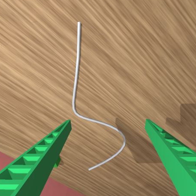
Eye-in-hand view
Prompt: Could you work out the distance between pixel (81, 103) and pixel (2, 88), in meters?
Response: 0.196 meters

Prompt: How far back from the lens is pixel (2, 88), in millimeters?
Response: 268 millimeters

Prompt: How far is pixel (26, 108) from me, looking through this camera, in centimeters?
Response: 28.4 centimeters

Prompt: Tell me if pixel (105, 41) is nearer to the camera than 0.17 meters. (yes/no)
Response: no

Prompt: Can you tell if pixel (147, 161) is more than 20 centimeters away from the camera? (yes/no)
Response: yes

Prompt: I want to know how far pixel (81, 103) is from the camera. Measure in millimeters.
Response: 267 millimeters

